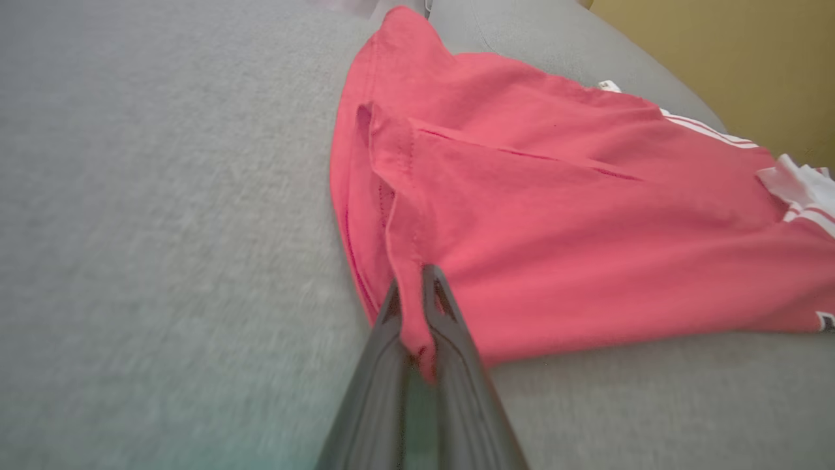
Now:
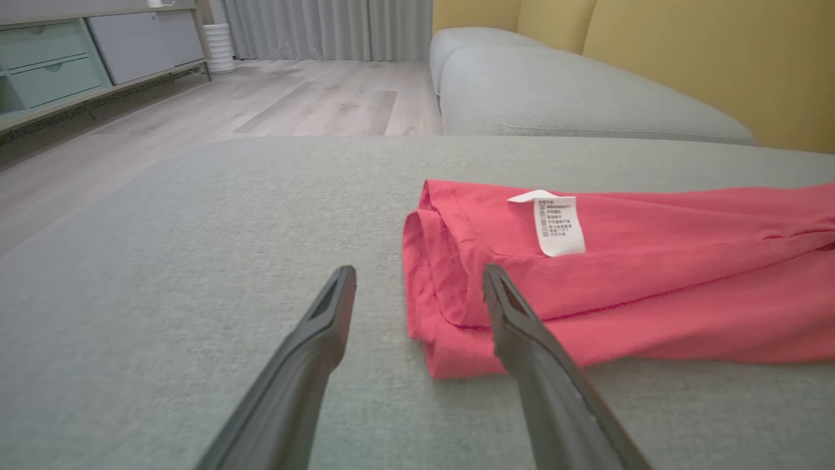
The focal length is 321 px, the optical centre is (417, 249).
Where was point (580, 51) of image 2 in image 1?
[588, 5]
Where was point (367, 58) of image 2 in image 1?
out of view
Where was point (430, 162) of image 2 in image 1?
hidden
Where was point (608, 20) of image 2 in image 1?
out of view
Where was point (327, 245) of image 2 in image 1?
[243, 127]
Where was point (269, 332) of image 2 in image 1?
[106, 244]
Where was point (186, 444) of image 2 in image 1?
out of view
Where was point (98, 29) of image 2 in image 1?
out of view
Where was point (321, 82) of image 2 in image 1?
out of view
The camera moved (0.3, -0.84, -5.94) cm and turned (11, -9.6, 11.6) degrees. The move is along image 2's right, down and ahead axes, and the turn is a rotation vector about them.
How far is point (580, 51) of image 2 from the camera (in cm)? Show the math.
Match in image 1: (588, 5)
Lens distortion: too large to triangulate
Depth: about 139.8 cm
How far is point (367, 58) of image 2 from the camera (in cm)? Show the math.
Match in image 1: out of view, so can't triangulate
Depth: about 316.0 cm
